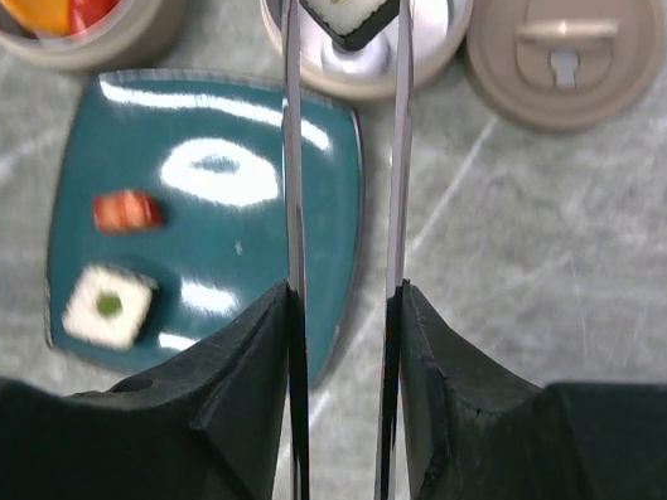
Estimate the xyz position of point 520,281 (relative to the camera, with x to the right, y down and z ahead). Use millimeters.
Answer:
(115, 19, 299)

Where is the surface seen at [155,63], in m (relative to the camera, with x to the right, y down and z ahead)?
(-0.113, -0.119, 0.318)

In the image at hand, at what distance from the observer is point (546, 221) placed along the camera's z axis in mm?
297

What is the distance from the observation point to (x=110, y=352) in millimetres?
304

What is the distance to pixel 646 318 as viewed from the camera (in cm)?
29.1

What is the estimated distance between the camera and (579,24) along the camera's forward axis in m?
0.253

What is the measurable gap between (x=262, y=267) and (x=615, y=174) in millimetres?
223

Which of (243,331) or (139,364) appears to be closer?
(243,331)

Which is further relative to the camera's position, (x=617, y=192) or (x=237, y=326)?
(x=617, y=192)

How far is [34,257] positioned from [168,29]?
170 millimetres

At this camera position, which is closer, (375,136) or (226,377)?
(226,377)

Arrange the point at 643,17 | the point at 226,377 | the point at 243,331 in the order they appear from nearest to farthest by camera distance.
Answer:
the point at 226,377 → the point at 243,331 → the point at 643,17

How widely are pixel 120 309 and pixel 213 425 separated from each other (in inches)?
9.41

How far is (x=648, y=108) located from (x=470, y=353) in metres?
0.280

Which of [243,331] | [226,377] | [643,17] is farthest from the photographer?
[643,17]

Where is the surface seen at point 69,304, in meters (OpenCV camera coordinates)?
(-0.148, 0.030, 0.287)

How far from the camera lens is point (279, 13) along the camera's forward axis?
0.265 metres

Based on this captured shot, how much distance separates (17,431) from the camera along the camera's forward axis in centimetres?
4.0

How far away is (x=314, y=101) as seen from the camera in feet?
0.939

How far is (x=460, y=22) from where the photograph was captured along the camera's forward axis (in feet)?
0.815

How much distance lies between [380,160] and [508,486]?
27.3 cm

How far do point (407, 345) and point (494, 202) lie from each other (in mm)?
215

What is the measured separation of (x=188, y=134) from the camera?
11.91 inches
